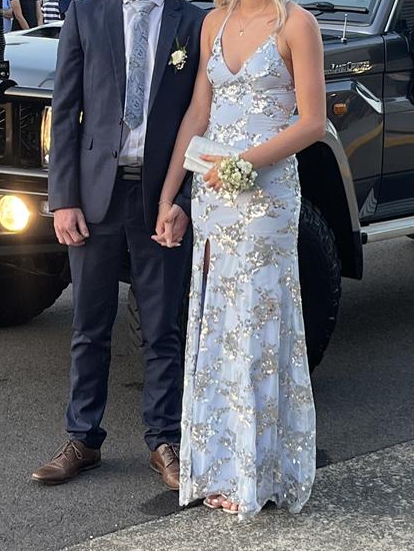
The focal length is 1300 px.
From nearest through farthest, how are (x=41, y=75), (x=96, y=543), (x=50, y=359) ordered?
(x=96, y=543)
(x=41, y=75)
(x=50, y=359)

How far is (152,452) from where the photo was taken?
14.9ft

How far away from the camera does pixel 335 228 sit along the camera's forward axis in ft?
17.5

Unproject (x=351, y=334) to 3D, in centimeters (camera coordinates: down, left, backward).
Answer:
(29, -71, -638)

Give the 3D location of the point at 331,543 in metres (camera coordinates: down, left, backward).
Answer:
(0.81, -0.38, -3.96)

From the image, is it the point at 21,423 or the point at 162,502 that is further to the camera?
the point at 21,423

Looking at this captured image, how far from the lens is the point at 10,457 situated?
186 inches

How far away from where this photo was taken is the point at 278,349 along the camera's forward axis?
13.4ft

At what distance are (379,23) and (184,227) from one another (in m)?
1.66

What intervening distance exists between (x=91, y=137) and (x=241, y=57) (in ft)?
1.84

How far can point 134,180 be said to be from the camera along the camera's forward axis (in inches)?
167

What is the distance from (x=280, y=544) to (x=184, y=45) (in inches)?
63.4

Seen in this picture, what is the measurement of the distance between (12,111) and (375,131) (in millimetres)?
1497

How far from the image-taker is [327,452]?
4.77 meters

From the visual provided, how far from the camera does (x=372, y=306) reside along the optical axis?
690 cm

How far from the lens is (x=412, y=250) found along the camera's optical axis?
324 inches

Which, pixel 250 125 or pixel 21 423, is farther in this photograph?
pixel 21 423

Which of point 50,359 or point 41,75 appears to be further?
point 50,359

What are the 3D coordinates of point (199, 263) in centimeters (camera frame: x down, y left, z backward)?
(-4, 2, -417)

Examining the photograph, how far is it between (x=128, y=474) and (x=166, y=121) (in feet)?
4.11

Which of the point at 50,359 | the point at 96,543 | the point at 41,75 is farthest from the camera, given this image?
the point at 50,359

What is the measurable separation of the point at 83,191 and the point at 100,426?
103 centimetres

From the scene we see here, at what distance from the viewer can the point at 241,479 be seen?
4.06m
